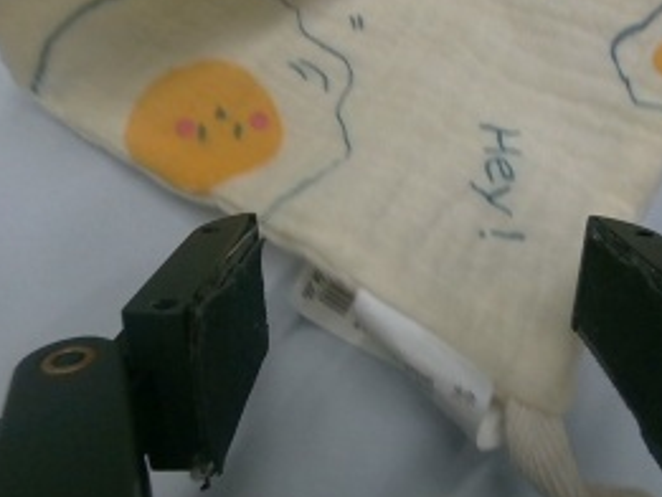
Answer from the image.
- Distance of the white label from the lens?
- Approximately 97 mm.
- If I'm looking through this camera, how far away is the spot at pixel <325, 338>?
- Approximately 117 mm.
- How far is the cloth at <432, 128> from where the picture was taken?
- Approximately 124 mm.
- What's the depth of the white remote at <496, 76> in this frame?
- There isn't a white remote in this view.
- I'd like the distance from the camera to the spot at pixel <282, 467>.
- Approximately 111 mm.
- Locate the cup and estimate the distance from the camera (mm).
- I can't find the cup in this picture.
